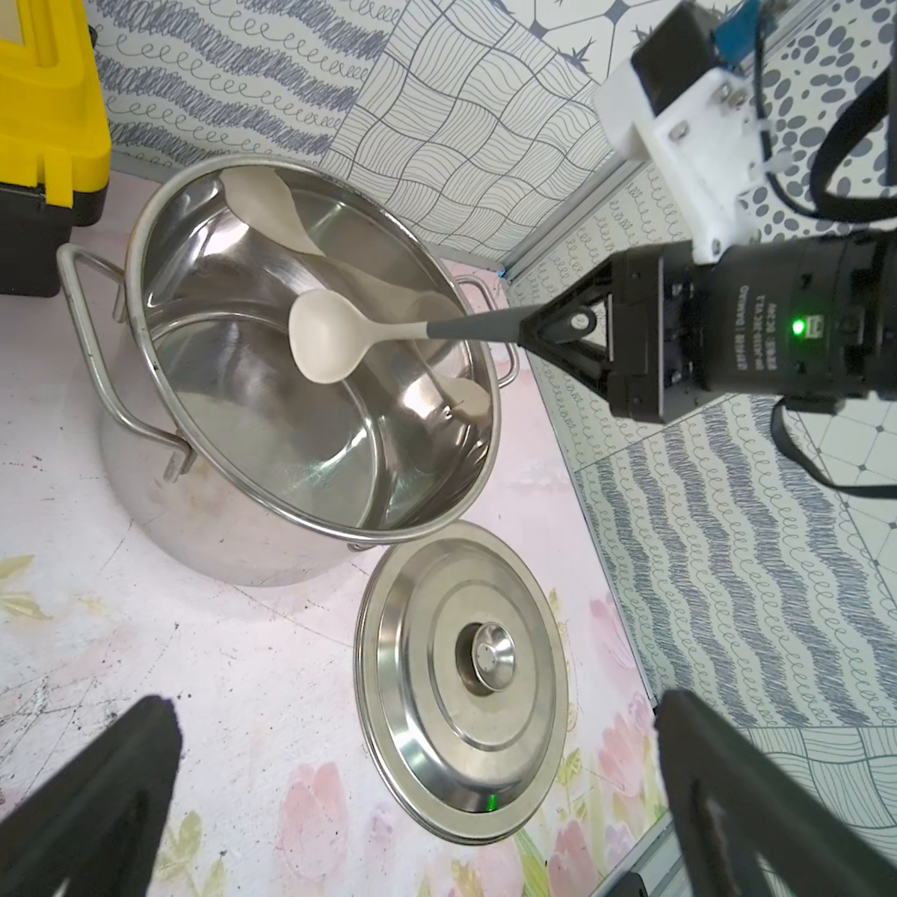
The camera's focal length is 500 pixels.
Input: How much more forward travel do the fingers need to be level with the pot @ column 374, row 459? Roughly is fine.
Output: about 38cm
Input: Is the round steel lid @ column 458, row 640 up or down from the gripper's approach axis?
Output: down
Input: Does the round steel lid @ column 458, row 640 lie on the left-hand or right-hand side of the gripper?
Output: right
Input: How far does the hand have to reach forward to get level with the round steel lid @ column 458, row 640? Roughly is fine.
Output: about 28cm
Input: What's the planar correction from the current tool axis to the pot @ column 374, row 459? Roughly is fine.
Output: 4cm left; 16cm down
